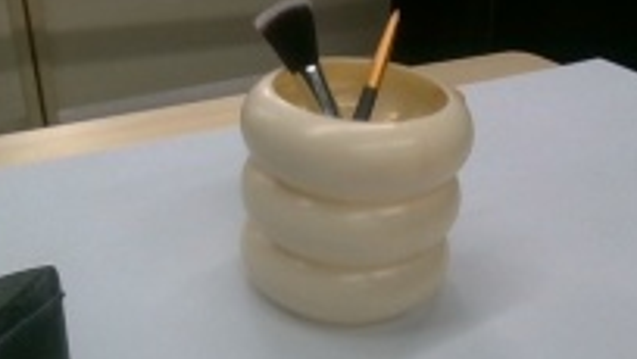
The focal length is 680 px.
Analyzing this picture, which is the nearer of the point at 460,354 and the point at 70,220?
the point at 460,354

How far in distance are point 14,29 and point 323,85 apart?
4.333 ft

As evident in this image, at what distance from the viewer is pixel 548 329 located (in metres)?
0.316

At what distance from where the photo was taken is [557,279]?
1.160 ft

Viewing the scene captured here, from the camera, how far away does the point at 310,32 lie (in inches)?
12.21

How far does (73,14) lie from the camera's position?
151.5 centimetres

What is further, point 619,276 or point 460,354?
point 619,276

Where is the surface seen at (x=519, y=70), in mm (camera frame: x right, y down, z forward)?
(211, -113, 723)

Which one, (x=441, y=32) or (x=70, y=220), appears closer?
(x=70, y=220)

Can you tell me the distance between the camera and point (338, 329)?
0.307m

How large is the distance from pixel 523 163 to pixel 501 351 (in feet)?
0.676

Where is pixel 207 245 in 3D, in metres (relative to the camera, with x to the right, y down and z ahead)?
(-0.059, 0.036, 0.361)

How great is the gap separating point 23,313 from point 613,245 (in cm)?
37.1

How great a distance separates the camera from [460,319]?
0.319 m

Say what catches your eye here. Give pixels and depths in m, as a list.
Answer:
- dark-bristled brush (288, 35): 0.307 m
- thin orange-handled brush (376, 63): 0.331 m

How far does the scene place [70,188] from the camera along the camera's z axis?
1.325ft

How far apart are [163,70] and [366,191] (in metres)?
1.505

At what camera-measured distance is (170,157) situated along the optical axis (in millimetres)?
448
